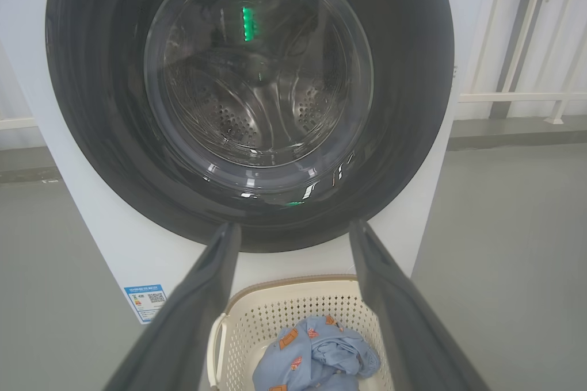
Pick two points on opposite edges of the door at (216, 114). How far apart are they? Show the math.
Physical span: about 45.2 cm
Edges: (63, 114), (443, 114)
Span in the image = 443 - 63 = 380 px
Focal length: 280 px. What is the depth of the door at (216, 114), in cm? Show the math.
Depth = focal length * physical span / span in the image = 280 * 45.2 / 380 = 33.3 cm
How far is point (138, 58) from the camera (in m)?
0.316
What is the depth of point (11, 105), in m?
0.993
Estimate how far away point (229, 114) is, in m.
0.413
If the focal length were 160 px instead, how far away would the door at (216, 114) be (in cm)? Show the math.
Depth = focal length * physical span / span in the image = 160 * 45.2 / 380 = 19.0 cm
